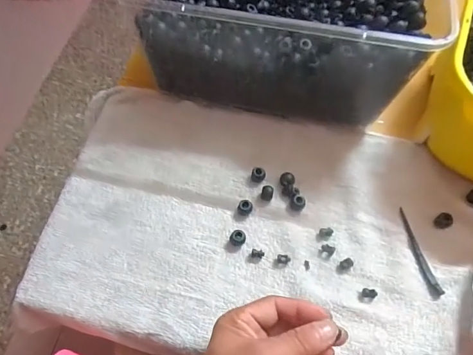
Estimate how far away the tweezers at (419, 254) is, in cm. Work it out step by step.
Opposite edges: (399, 209), (443, 295)
True size parallel to the image plane ≈ 9.3 cm
Size in pixels = √((443 - 399)² + (295 - 209)²) = 97 px
Focal length ≈ 400 px
Depth = focal length · true size / size in pixels = 400 · 9.3 / 97 = 38.4 cm
